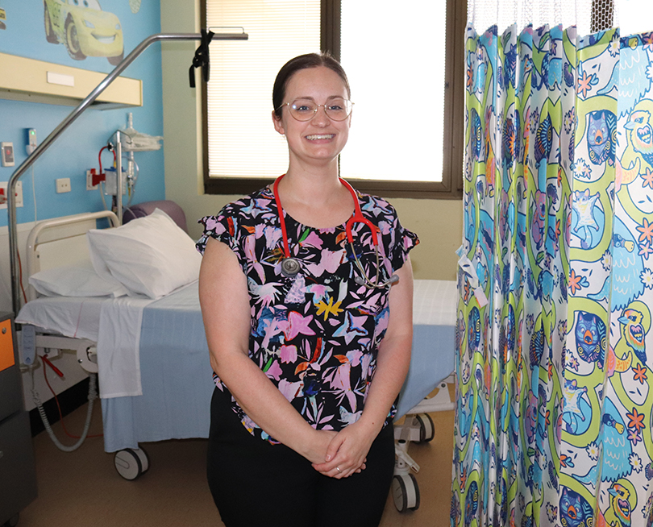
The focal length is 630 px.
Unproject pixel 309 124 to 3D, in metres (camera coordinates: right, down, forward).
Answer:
(-0.03, -0.29, 1.32)

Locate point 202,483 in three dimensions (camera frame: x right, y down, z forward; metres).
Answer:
(-0.51, 0.90, 2.58)

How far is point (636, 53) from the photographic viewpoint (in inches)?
49.9

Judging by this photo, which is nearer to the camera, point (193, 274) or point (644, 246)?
point (644, 246)

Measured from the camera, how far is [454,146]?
4.07m

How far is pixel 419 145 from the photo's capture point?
13.6 feet

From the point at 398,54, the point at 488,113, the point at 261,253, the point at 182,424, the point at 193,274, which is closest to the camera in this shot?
the point at 261,253

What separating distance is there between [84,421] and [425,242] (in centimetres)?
227

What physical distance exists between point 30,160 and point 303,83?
5.16 ft

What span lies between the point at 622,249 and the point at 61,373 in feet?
8.56

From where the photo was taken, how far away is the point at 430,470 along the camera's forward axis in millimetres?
2717

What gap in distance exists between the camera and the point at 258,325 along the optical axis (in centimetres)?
129

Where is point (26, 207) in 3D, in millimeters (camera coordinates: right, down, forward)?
(-1378, -257, 2895)

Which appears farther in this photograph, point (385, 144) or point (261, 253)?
point (385, 144)

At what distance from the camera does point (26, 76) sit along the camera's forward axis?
2500mm

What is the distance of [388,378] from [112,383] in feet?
4.68

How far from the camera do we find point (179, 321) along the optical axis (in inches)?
95.5

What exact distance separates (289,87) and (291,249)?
0.35m

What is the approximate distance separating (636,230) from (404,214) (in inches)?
110

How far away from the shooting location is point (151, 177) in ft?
13.4

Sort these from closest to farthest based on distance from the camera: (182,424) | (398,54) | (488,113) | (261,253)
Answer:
(261,253) < (488,113) < (182,424) < (398,54)

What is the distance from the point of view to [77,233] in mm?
3242

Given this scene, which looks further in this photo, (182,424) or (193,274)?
(193,274)
